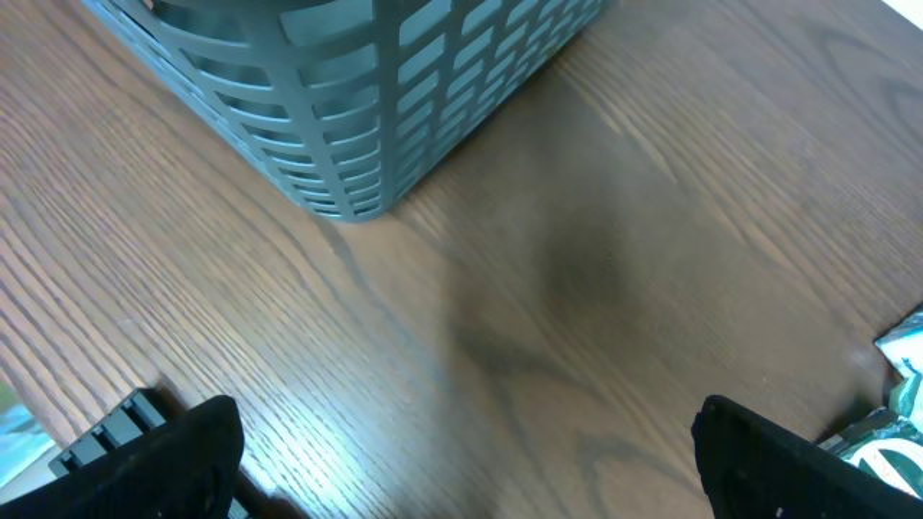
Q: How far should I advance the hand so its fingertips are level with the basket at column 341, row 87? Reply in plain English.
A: The forward offset of the basket at column 341, row 87 from the gripper's fingertips along the gripper's pointing direction is 3.8 in.
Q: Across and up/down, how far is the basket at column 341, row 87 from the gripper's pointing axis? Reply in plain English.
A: Aligning the claw with the basket at column 341, row 87 in the gripper's own frame takes 1.6 in to the left and 2.2 in up.
